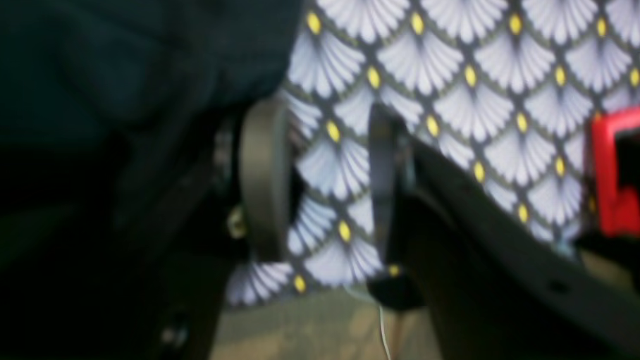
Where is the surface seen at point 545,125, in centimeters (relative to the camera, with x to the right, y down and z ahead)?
(9.3, -2.3, 15.7)

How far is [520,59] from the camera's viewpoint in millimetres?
148

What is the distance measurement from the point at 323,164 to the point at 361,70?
0.122ft

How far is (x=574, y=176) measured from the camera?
16.6cm

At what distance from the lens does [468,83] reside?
146 mm

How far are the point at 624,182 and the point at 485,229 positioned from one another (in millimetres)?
142

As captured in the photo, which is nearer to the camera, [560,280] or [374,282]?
[560,280]

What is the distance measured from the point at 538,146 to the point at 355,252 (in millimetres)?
88

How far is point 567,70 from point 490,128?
1.62 inches

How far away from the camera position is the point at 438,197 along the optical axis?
0.079 metres

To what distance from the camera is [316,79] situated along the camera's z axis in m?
0.136

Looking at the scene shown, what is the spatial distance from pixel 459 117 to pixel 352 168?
0.047 m

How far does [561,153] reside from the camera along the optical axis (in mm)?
162

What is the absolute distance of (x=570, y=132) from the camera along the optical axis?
0.160 meters

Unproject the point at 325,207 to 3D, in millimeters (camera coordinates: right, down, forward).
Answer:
(2, 10, 147)

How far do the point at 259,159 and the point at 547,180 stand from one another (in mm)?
132

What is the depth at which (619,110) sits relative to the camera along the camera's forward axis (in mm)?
162

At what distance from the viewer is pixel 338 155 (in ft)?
0.471

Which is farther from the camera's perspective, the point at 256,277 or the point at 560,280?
the point at 256,277

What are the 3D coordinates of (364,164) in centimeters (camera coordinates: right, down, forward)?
(1.7, -0.6, 14.7)

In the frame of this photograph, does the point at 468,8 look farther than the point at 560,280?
Yes
